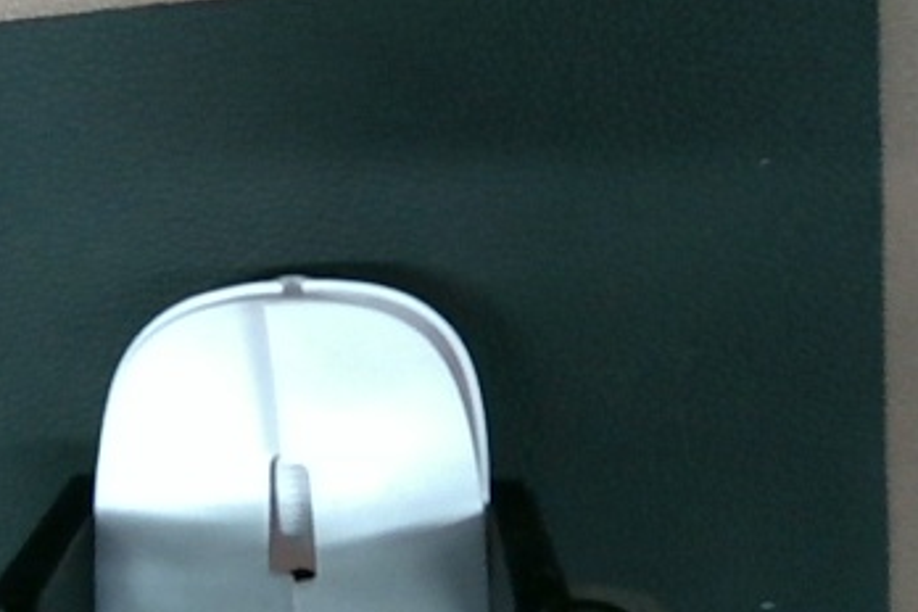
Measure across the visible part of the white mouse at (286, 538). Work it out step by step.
Real size ≈ 5.3 cm
Edges: (96, 538), (494, 538)
Apparent size = 494 − 96 = 398 px
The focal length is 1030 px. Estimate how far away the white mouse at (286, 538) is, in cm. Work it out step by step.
Depth = focal length × real size / apparent size = 1030 × 5.3 / 398 = 13.7 cm
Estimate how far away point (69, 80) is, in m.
0.156
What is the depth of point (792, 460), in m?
0.162
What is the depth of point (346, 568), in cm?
13.6
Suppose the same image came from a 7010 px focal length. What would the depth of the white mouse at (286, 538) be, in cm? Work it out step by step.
Depth = focal length × real size / apparent size = 7010 × 5.3 / 398 = 93.3 cm
